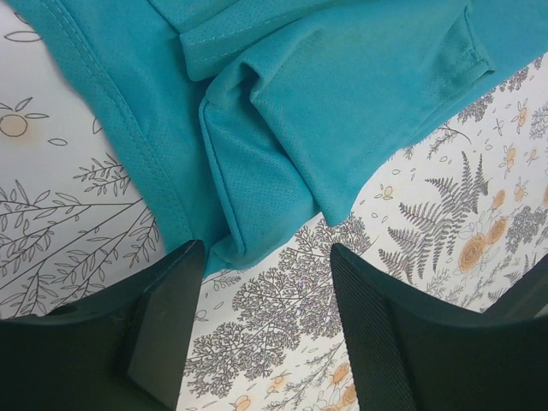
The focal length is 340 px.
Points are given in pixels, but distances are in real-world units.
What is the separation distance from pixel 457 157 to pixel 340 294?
0.650 ft

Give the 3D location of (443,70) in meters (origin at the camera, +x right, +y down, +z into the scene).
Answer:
(0.108, -0.084, 0.203)

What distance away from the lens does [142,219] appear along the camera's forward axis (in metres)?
0.155

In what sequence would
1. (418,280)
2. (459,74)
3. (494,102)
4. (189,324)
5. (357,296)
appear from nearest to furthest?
1. (357,296)
2. (189,324)
3. (459,74)
4. (494,102)
5. (418,280)

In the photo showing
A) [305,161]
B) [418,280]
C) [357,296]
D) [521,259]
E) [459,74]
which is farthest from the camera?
[521,259]

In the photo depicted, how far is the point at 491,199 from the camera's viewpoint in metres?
0.311

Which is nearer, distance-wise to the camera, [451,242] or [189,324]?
[189,324]

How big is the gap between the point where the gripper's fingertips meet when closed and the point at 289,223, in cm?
2.3

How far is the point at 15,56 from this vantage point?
11.4 cm

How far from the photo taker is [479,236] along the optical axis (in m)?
0.324

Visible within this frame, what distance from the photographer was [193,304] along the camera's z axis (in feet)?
0.429

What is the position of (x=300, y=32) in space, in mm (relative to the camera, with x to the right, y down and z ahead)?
(12, -66, 126)

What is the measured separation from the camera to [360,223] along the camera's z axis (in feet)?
0.758

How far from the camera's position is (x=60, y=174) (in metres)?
0.132

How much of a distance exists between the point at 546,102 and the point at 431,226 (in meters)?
0.164

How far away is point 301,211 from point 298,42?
76 millimetres

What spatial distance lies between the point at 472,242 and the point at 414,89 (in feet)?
0.642

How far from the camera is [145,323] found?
0.080 m

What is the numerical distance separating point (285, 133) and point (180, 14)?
62mm

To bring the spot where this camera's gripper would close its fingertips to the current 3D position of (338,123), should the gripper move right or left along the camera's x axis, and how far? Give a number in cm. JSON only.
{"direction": "right", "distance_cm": 3.7}

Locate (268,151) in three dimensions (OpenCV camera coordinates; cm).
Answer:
(0.1, -2.6, 15.0)

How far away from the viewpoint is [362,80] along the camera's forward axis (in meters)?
0.166

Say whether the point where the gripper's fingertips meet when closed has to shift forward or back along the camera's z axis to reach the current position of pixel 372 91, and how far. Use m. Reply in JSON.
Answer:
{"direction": "forward", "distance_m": 0.025}

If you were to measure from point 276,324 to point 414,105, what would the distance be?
16.2 centimetres

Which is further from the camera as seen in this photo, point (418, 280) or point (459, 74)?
point (418, 280)

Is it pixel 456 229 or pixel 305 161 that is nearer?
pixel 305 161

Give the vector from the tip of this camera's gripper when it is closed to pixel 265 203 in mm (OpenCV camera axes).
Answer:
(0, -20, 2)
